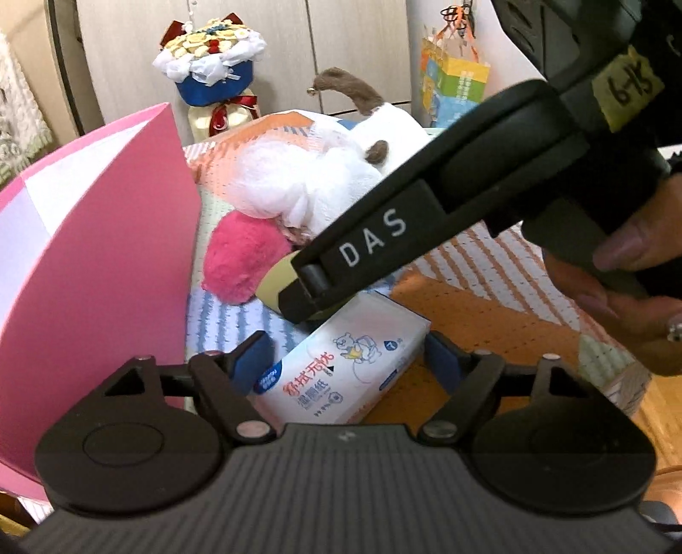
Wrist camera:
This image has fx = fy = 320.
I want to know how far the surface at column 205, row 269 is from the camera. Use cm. Around 17.7 cm
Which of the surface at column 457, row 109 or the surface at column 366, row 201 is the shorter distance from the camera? The surface at column 366, row 201
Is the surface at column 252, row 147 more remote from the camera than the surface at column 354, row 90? Nope
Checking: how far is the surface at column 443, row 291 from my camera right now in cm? Around 18.8 cm
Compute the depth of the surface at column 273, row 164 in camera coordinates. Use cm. Around 17.2 cm
